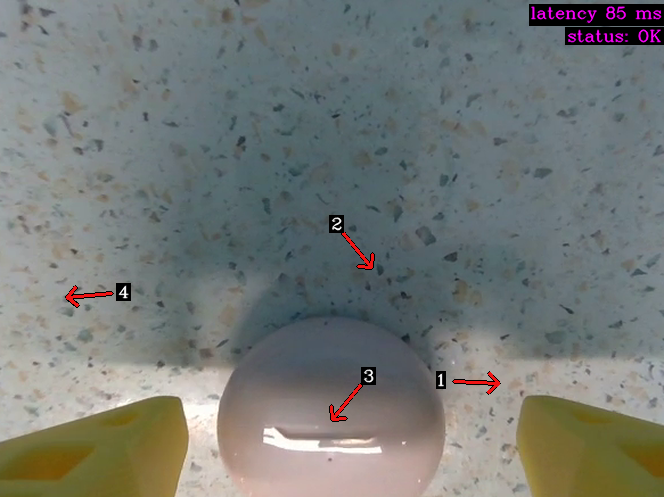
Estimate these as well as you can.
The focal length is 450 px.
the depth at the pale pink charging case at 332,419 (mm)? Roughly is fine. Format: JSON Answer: {"result_mm": 88}
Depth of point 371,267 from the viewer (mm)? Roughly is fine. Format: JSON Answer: {"result_mm": 101}
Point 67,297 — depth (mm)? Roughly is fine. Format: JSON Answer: {"result_mm": 105}
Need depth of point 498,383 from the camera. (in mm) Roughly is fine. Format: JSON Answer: {"result_mm": 107}
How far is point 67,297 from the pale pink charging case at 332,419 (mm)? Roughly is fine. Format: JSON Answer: {"result_mm": 68}
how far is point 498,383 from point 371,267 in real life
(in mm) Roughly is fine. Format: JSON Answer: {"result_mm": 43}
